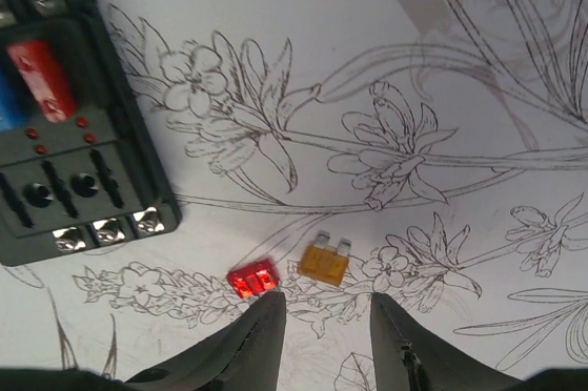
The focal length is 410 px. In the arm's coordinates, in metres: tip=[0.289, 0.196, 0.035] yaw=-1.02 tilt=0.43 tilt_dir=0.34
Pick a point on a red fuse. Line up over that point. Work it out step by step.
Red fuse: pixel (41, 71)
Going straight down, the gripper lands at: (314, 271)
Offset right in the picture ≈ -0.069 m
Offset up in the picture ≈ 0.077 m
Picture right, in the arm's axes = (cos(yaw), sin(yaw)) = (cos(-1.02), sin(-1.02)) = (0.523, -0.852)
Picture up, in the arm's axes = (-sin(yaw), cos(yaw)) = (0.852, 0.523)
Move = offset right × picture right + offset up × picture up = -0.069 × (0.523, -0.852) + 0.077 × (0.852, 0.523) = (0.030, 0.099) m
New position = tip + move = (0.289, 0.196) + (0.030, 0.099) = (0.319, 0.295) m
Distance to move = √(0.030² + 0.099²) = 0.103 m
Already lined up (within 0.02 m)? 0.103 ≥ 0.02, so no
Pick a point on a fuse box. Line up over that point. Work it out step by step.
Fuse box: pixel (81, 184)
Going straight down, the gripper lands at: (314, 271)
Offset right in the picture ≈ -0.073 m
Offset up in the picture ≈ 0.045 m
Picture right, in the arm's axes = (cos(yaw), sin(yaw)) = (cos(-1.02), sin(-1.02)) = (0.523, -0.852)
Picture up, in the arm's axes = (-sin(yaw), cos(yaw)) = (0.852, 0.523)
Move = offset right × picture right + offset up × picture up = -0.073 × (0.523, -0.852) + 0.045 × (0.852, 0.523) = (0.000, 0.086) m
New position = tip + move = (0.289, 0.196) + (0.000, 0.086) = (0.289, 0.282) m
Distance to move = √(0.000² + 0.086²) = 0.086 m
Already lined up (within 0.02 m)? 0.086 ≥ 0.02, so no
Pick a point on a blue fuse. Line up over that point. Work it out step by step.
Blue fuse: pixel (8, 114)
Going straight down, the gripper lands at: (314, 271)
Offset right in the picture ≈ -0.081 m
Offset up in the picture ≈ 0.067 m
Picture right, in the arm's axes = (cos(yaw), sin(yaw)) = (cos(-1.02), sin(-1.02)) = (0.523, -0.852)
Picture up, in the arm's axes = (-sin(yaw), cos(yaw)) = (0.852, 0.523)
Move = offset right × picture right + offset up × picture up = -0.081 × (0.523, -0.852) + 0.067 × (0.852, 0.523) = (0.015, 0.104) m
New position = tip + move = (0.289, 0.196) + (0.015, 0.104) = (0.304, 0.300) m
Distance to move = √(0.015² + 0.104²) = 0.105 m
Already lined up (within 0.02 m)? 0.105 ≥ 0.02, so no
